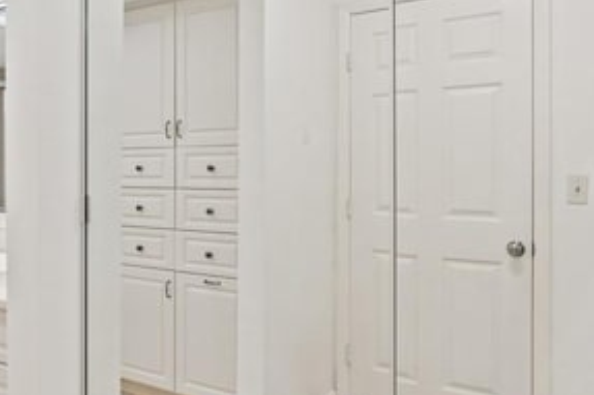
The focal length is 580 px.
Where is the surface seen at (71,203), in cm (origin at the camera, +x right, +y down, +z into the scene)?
(-61, 2, 148)

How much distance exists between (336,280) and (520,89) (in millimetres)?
718

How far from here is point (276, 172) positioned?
5.50ft

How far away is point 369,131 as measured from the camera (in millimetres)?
1677

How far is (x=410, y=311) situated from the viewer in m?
1.78

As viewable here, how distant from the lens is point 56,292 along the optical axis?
144 centimetres

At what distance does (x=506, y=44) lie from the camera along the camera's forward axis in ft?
5.71

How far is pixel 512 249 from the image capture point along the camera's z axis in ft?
5.94

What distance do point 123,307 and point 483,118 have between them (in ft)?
3.77

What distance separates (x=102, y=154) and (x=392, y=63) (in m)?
0.83

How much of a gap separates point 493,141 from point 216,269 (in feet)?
2.79

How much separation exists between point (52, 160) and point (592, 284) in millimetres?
1463

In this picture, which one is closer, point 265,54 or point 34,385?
point 34,385

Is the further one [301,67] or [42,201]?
[301,67]

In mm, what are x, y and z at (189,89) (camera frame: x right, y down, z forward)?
(-317, -314, 1643)

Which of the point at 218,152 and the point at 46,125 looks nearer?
the point at 46,125

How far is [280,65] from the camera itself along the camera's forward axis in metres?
1.66

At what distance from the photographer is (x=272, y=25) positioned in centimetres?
169

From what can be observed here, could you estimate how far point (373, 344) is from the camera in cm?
173

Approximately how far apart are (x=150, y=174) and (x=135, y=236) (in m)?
0.19

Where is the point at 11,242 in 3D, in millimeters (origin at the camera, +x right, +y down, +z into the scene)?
(-752, 124, 1404)
